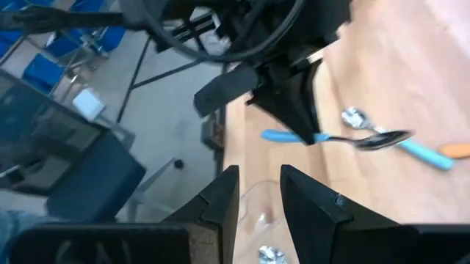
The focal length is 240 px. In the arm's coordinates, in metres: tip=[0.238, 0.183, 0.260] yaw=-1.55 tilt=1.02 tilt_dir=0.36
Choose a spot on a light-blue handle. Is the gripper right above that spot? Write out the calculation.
Light-blue handle: at (420, 151)
Going straight down, the gripper lands at: (343, 247)
Gap right in the image ~ 0.124 m
Gap up in the image ~ 0.109 m
Image right, in the arm's axes = (cos(yaw), sin(yaw)) = (cos(-1.55), sin(-1.55)) = (0.021, -1.000)
Image up, in the arm's axes = (-sin(yaw), cos(yaw)) = (1.000, 0.021)
Move = gap right * image right + gap up * image up = 0.124 * (0.021, -1.000) + 0.109 * (1.000, 0.021) = (0.112, -0.122) m
Goal = tip + move = (0.238, 0.183) + (0.112, -0.122) = (0.350, 0.061) m
Distance to move = sqrt(0.112**2 + (-0.122)**2) = 0.166 m
Lined up (within 0.02 m)? 0.166 >= 0.02, so no
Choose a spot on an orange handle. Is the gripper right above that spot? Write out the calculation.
Orange handle: at (454, 150)
Going straight down, the gripper lands at: (343, 247)
Gap right in the image ~ 0.160 m
Gap up in the image ~ 0.105 m
Image right, in the arm's axes = (cos(yaw), sin(yaw)) = (cos(-1.55), sin(-1.55)) = (0.021, -1.000)
Image up, in the arm's axes = (-sin(yaw), cos(yaw)) = (1.000, 0.021)
Move = gap right * image right + gap up * image up = 0.160 * (0.021, -1.000) + 0.105 * (1.000, 0.021) = (0.108, -0.158) m
Goal = tip + move = (0.238, 0.183) + (0.108, -0.158) = (0.346, 0.025) m
Distance to move = sqrt(0.108**2 + (-0.158)**2) = 0.191 m
Lined up (within 0.02 m)? 0.191 >= 0.02, so no
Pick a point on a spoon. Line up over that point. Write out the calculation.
Spoon: at (356, 120)
Going straight down, the gripper lands at: (343, 247)
Gap right in the image ~ 0.063 m
Gap up in the image ~ 0.183 m
Image right, in the arm's axes = (cos(yaw), sin(yaw)) = (cos(-1.55), sin(-1.55)) = (0.021, -1.000)
Image up, in the arm's axes = (-sin(yaw), cos(yaw)) = (1.000, 0.021)
Move = gap right * image right + gap up * image up = 0.063 * (0.021, -1.000) + 0.183 * (1.000, 0.021) = (0.184, -0.059) m
Goal = tip + move = (0.238, 0.183) + (0.184, -0.059) = (0.422, 0.124) m
Distance to move = sqrt(0.184**2 + (-0.059)**2) = 0.193 m
Lined up to begin with (within 0.02 m)? 0.193 >= 0.02, so no
